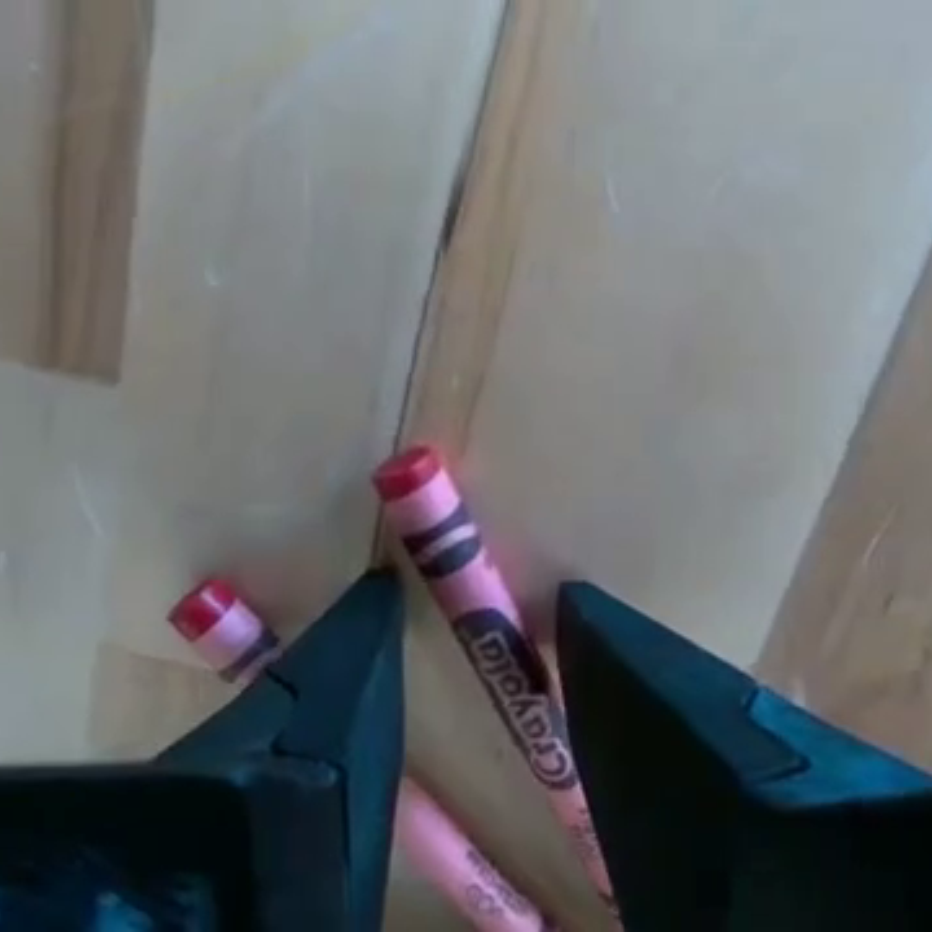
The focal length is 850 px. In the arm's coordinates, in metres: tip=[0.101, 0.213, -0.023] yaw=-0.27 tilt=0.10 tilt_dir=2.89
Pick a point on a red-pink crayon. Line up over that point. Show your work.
Red-pink crayon: pixel (485, 630)
Spot straight below the gripper: (500, 612)
Error right in the image ≈ -0.001 m
Error up in the image ≈ 0.004 m
Image right, in the arm's axes = (cos(yaw), sin(yaw)) = (cos(-0.27), sin(-0.27)) = (0.964, -0.267)
Image up, in the arm's axes = (-sin(yaw), cos(yaw)) = (0.267, 0.964)
Move = error right × image right + error up × image up = -0.001 × (0.964, -0.267) + 0.004 × (0.267, 0.964) = (0.000, 0.004) m
Target = tip + move = (0.101, 0.213) + (0.000, 0.004) = (0.101, 0.217) m
Distance to move = √(0.000² + 0.004²) = 0.004 m
Lined up already (within 0.02 m)? 0.004 < 0.02, so yes
